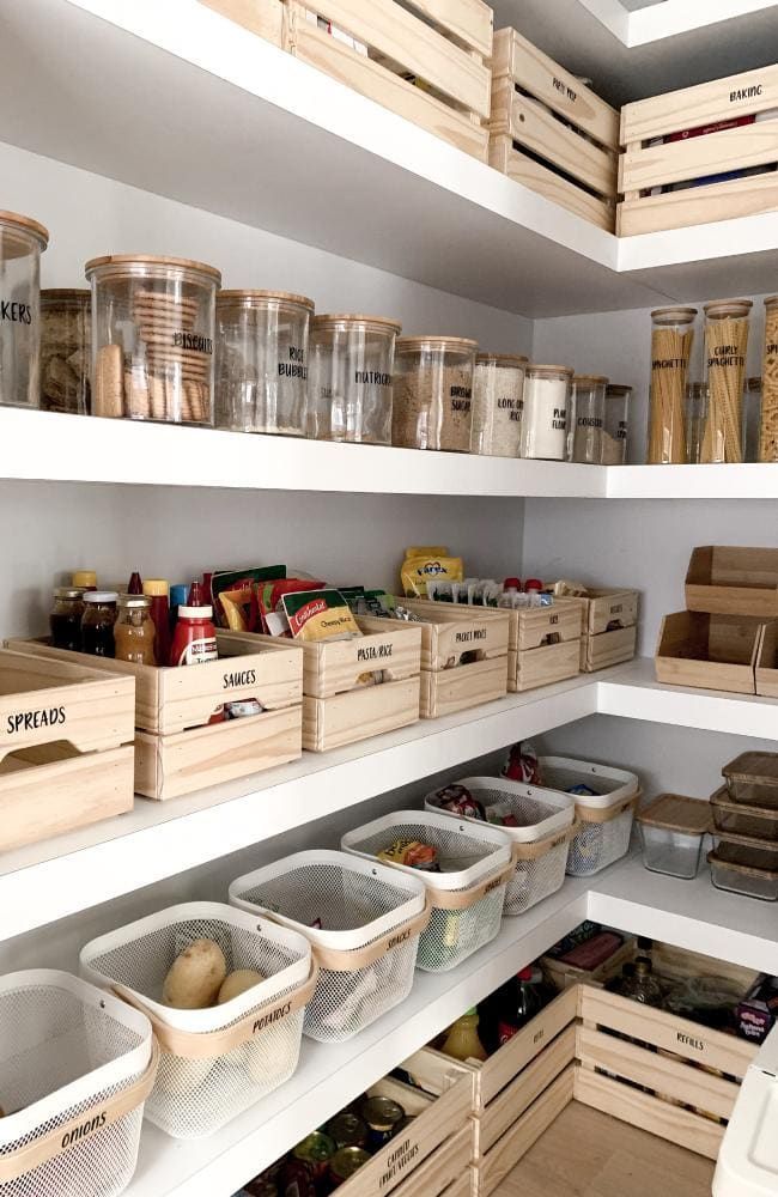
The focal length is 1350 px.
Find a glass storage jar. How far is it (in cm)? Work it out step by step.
Location: (152, 338)
Edge pixels: (145, 254), (159, 419)
Size in the image = sqrt((159 - 145)^2 + (419 - 254)^2) = 166 px
Actual size: about 17.0 cm
Distance from the camera = focal length * actual size / size in the image = 1350 * 17.0 / 166 = 138.3 cm
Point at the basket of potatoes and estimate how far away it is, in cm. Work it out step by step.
Location: (210, 1006)
Edge pixels: (178, 907), (243, 1109)
Size in the image = sqrt((243 - 178)^2 + (1109 - 907)^2) = 212 px
Actual size: about 24.4 cm
Distance from the camera = focal length * actual size / size in the image = 1350 * 24.4 / 212 = 155.4 cm
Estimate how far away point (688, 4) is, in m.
1.913
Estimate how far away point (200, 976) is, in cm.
157.1
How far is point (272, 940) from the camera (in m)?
1.636
